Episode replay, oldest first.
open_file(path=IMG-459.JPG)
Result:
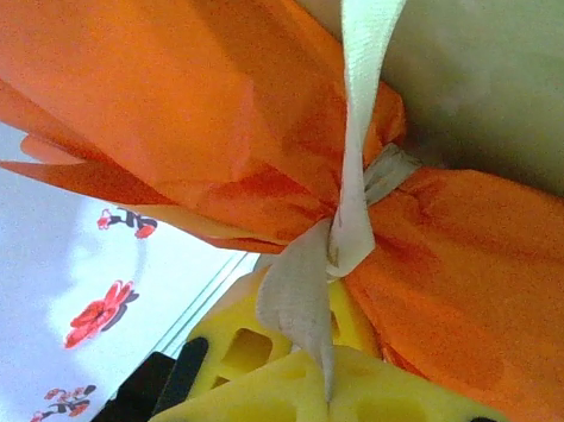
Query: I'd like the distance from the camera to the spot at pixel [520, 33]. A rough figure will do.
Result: 73 mm
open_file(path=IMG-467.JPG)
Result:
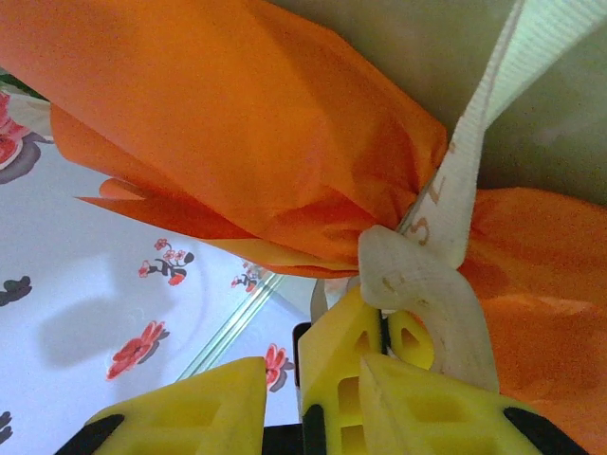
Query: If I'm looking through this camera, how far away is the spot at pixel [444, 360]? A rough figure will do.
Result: 89 mm
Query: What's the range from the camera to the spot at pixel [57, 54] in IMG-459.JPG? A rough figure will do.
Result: 119 mm
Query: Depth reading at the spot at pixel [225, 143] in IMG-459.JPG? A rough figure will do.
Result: 115 mm
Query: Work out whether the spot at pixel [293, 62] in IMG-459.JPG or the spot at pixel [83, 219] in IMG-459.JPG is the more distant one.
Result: The spot at pixel [83, 219] in IMG-459.JPG
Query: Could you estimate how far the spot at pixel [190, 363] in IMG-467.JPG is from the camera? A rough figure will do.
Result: 792 mm
